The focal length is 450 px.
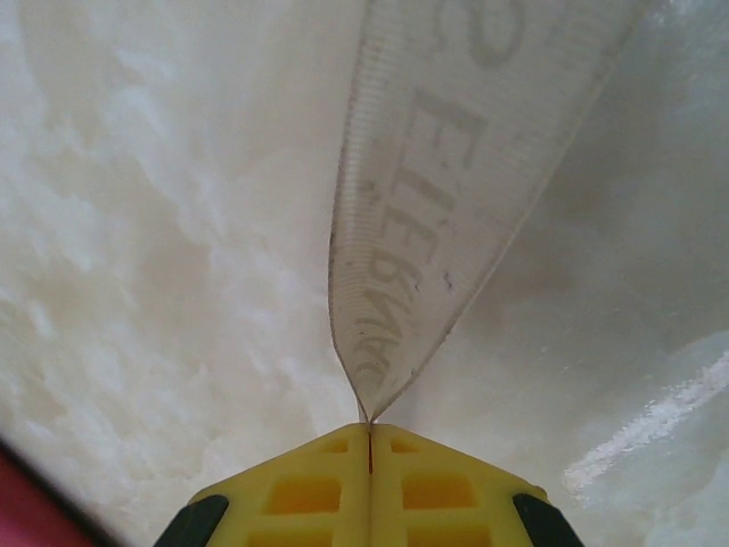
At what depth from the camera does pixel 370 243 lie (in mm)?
107

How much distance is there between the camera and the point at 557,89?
0.265 feet

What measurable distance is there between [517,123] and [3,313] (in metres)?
0.206

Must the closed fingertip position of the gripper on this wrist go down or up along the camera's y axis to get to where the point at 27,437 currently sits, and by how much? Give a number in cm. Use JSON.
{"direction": "down", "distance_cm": 4.6}

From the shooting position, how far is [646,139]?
0.079 meters

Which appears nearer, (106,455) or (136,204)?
(136,204)

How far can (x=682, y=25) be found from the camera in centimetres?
7.1

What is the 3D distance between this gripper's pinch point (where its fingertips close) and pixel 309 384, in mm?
47

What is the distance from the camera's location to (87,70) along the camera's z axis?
11.4cm

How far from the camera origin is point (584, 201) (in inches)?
3.44

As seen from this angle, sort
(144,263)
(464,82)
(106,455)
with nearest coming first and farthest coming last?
(464,82) → (144,263) → (106,455)

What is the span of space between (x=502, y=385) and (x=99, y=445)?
187 millimetres

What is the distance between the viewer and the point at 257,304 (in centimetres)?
13.0

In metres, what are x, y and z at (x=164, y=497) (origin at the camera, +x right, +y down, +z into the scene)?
(-0.092, 0.101, 0.204)

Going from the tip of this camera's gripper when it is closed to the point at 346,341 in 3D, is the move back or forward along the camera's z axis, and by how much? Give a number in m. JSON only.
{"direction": "forward", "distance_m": 0.027}

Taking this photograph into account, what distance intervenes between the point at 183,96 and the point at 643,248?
0.108 meters

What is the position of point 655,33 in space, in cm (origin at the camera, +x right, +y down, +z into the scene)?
(4.8, -4.0, 7.2)

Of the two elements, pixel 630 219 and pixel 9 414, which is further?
pixel 9 414

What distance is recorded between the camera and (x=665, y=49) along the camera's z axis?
73mm

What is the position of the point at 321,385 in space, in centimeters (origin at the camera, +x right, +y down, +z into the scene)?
(-1.3, 3.2, 13.6)

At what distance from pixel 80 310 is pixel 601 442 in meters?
0.173

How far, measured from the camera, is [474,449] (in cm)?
12.6

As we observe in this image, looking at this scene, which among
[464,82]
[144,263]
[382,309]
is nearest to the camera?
[464,82]

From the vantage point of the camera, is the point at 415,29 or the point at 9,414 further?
the point at 9,414

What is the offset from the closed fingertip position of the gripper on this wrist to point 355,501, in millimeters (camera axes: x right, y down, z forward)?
(-2, -4, -31)

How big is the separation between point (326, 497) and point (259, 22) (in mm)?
93
